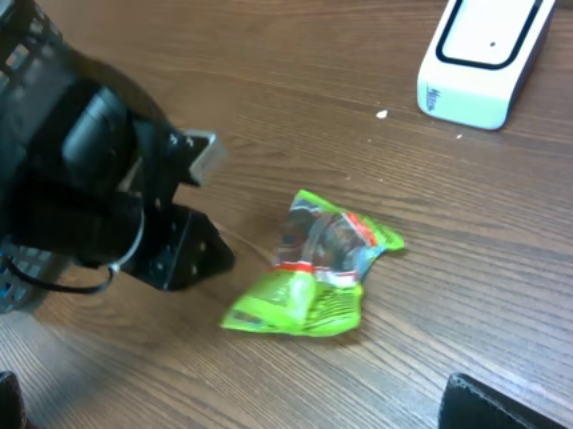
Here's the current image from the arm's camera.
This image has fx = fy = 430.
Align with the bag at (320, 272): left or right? Right
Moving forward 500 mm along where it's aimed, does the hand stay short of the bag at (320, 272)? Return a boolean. False
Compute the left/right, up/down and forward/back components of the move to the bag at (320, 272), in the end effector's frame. Right by 86 mm, down by 133 mm and forward by 296 mm
